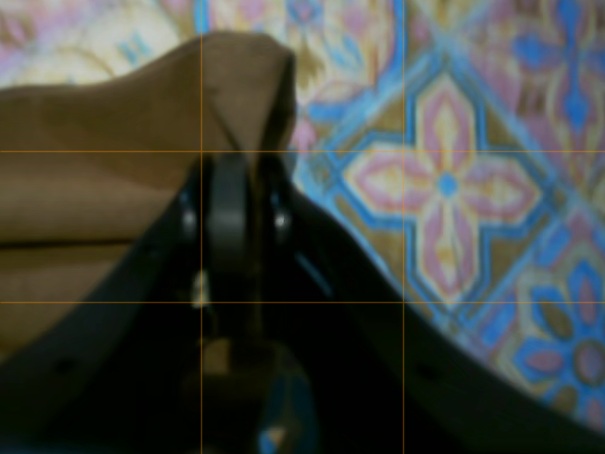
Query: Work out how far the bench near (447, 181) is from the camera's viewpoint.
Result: 20.8 cm
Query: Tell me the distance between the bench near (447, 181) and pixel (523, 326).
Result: 7.4 cm
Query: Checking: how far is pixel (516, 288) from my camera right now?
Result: 21.3 cm
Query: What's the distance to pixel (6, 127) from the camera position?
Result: 11.7 cm
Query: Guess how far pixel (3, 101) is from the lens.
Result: 11.7 cm
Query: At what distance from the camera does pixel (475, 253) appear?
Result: 20.8 cm
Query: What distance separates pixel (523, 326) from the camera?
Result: 21.2 cm
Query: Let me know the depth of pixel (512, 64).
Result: 23.0 cm
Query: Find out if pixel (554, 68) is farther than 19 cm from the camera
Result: Yep
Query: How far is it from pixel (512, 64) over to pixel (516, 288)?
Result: 11.3 cm
